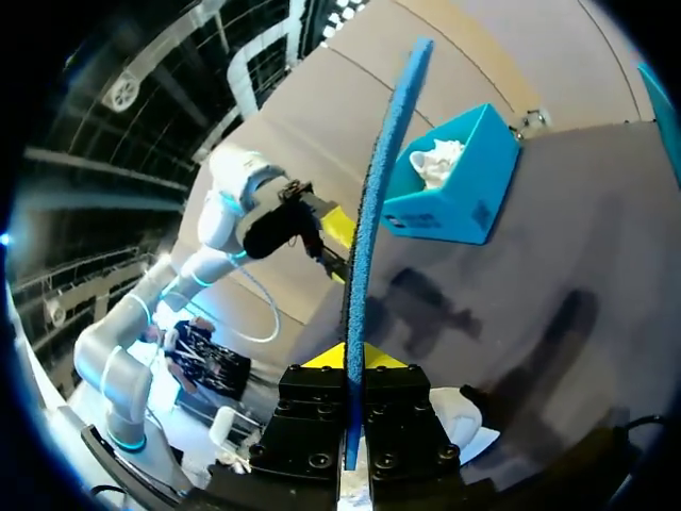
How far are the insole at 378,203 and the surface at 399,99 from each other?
4 cm
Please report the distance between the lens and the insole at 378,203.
7 cm
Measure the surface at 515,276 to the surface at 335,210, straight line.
28 cm
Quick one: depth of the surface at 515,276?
28 cm
